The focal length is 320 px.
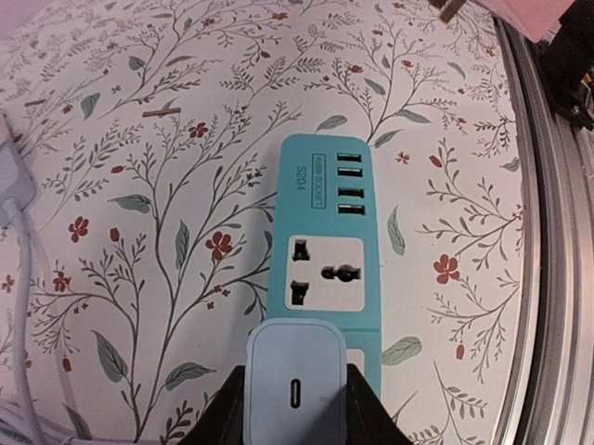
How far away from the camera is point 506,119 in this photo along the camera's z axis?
238mm

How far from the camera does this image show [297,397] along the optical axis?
75 millimetres

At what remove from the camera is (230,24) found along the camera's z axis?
0.277m

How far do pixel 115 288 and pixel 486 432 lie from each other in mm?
224

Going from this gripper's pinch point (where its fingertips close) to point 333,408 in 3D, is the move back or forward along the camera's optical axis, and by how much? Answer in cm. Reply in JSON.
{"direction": "back", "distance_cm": 1.9}

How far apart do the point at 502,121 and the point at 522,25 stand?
0.627 feet

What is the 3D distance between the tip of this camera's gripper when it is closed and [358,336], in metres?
0.040

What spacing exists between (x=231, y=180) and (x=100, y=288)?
0.102 meters

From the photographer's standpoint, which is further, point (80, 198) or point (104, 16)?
point (104, 16)

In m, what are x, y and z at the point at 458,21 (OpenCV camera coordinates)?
(0.217, -0.261, 0.327)

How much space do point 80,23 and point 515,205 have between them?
1.696 feet

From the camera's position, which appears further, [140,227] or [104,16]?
[104,16]

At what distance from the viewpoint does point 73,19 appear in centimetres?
30.3

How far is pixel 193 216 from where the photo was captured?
0.178 metres

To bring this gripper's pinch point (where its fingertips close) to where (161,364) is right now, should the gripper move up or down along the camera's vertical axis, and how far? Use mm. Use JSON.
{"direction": "down", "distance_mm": 22}

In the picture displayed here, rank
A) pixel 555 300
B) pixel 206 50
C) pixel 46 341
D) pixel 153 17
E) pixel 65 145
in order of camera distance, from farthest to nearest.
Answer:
pixel 153 17
pixel 206 50
pixel 65 145
pixel 555 300
pixel 46 341

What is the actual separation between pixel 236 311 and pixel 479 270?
14.5 cm

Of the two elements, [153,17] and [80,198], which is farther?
[153,17]

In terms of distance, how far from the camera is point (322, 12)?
298 millimetres

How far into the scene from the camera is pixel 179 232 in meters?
0.173

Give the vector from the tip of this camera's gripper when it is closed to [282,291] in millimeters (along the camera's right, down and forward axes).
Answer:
(-5, -21, 38)

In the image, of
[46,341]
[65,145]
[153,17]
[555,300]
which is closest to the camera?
[46,341]

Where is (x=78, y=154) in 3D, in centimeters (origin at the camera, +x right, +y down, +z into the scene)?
(-16.2, -4.7, 19.6)

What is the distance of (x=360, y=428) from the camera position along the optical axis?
0.204ft

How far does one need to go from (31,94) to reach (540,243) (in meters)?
0.495

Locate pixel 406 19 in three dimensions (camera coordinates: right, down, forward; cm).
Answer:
(13.1, -23.3, 30.8)

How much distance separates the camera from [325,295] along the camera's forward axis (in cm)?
13.1
